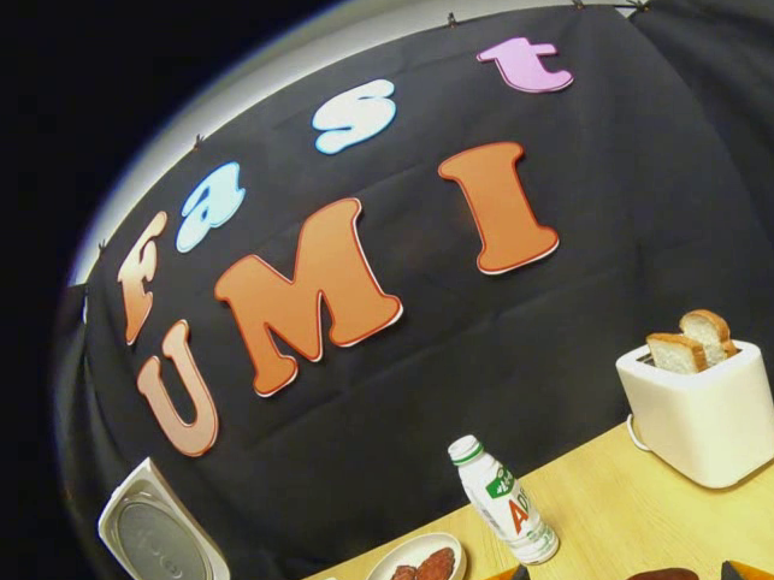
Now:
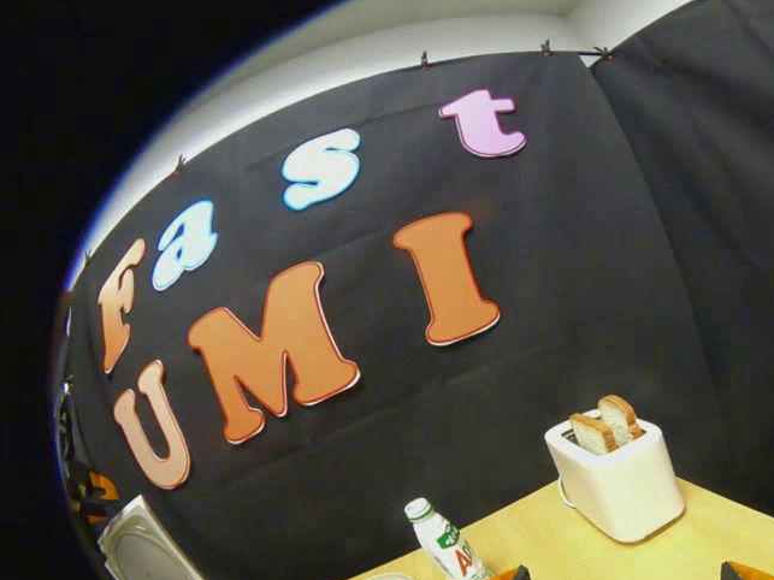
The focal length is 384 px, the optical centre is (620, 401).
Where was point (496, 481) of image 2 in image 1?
[559, 420]
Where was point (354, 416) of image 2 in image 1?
[397, 357]
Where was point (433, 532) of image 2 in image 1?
[482, 477]
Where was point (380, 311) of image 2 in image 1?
[425, 242]
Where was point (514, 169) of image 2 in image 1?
[564, 103]
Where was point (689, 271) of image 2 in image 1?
[761, 200]
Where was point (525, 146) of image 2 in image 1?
[573, 82]
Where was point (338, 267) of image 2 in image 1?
[378, 201]
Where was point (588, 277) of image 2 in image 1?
[653, 204]
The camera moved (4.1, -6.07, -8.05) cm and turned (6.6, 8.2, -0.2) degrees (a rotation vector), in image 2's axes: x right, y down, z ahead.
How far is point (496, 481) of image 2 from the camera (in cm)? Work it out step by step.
Match in image 1: (559, 420)
Lens distortion: too large to triangulate
Estimated depth ≈ 81.4 cm
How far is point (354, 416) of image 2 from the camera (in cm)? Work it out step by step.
Match in image 1: (397, 357)
Lens distortion: too large to triangulate
Estimated depth ≈ 63.9 cm
